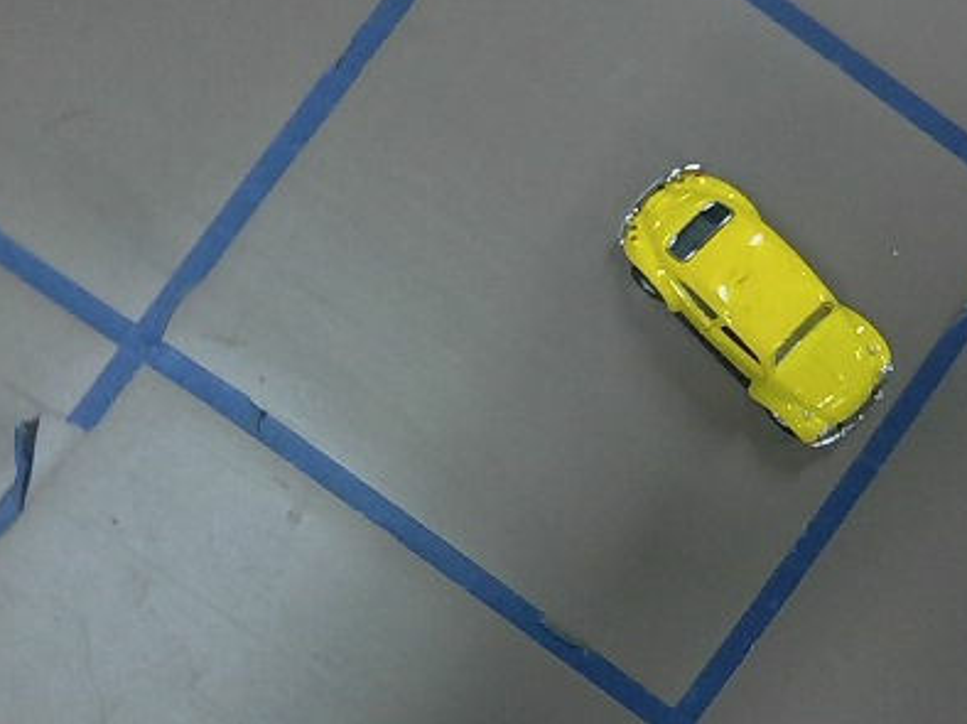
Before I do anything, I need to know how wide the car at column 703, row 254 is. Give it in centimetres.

4.4

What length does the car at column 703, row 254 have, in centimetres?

11.1

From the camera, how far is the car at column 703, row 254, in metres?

0.396

